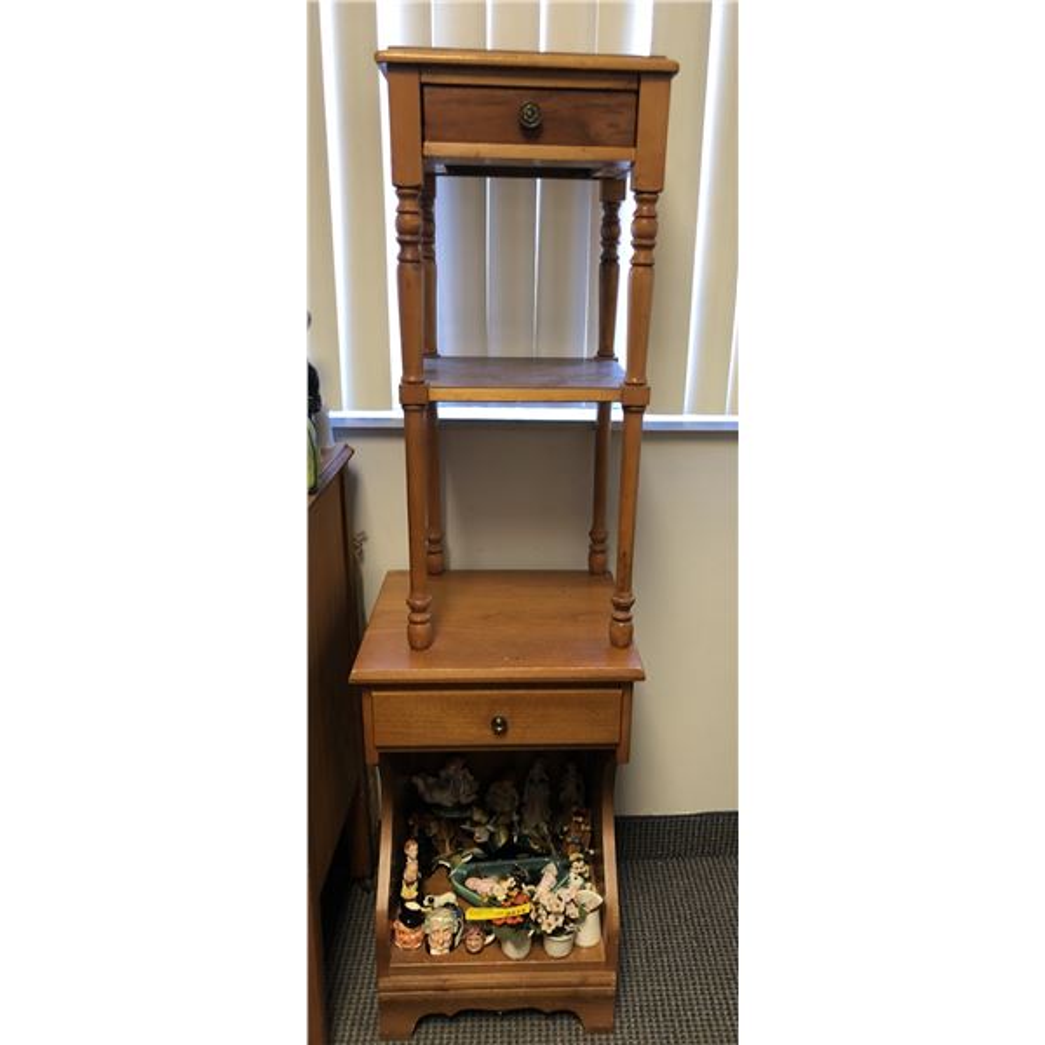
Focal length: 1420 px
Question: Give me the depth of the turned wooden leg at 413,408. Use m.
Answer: The turned wooden leg at 413,408 sits about 1.908 m away.

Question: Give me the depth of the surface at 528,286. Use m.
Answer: The surface at 528,286 sits about 2.183 m away.

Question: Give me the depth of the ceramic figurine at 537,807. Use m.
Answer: The ceramic figurine at 537,807 sits about 2.239 m away.

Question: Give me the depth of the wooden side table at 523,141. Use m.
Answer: The wooden side table at 523,141 sits about 1.834 m away.

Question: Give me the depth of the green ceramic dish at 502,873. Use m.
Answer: The green ceramic dish at 502,873 sits about 2.123 m away.

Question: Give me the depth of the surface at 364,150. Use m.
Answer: The surface at 364,150 sits about 2.094 m away.

